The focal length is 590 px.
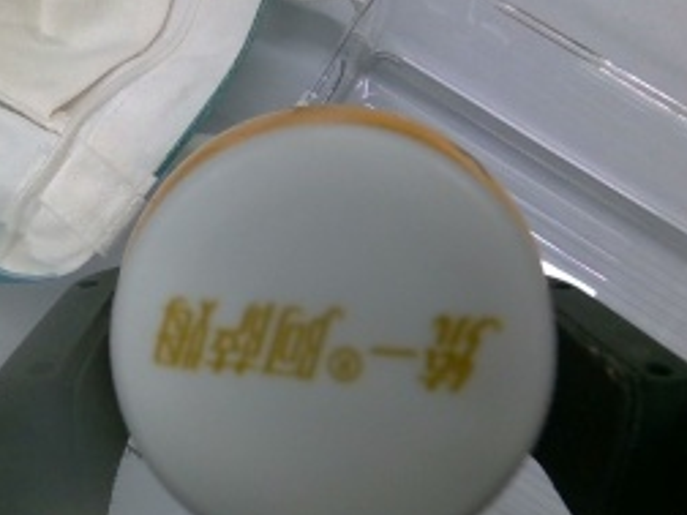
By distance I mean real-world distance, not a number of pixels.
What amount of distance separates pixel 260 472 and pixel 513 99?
0.840 ft

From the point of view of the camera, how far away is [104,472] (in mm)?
77

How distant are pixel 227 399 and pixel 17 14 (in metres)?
0.222

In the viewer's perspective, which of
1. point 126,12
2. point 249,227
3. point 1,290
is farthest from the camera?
point 1,290

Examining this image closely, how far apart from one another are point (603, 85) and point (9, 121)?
0.255 metres

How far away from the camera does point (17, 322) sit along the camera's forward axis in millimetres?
275

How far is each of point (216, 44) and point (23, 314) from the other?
6.56 inches

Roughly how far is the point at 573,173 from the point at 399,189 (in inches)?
9.49

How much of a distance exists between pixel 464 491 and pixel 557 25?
27.1cm

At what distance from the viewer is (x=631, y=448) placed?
7.5 cm

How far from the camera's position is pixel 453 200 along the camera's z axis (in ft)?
0.234

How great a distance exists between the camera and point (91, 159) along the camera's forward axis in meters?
0.187

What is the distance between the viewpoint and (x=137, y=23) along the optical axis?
224 mm

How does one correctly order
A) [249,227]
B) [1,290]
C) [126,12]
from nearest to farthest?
[249,227]
[126,12]
[1,290]

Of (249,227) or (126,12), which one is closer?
(249,227)

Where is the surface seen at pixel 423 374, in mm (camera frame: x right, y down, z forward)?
(9, 14, 71)

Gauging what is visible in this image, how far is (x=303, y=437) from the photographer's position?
0.070m

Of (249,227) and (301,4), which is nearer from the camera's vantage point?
(249,227)

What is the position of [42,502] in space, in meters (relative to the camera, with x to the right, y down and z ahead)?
(-0.037, 0.030, 0.068)

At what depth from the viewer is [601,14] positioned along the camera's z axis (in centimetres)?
29.2

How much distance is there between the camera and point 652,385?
0.073 m

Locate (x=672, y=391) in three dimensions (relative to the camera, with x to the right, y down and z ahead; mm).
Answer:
(37, 15, 73)

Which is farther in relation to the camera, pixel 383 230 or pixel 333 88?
pixel 333 88
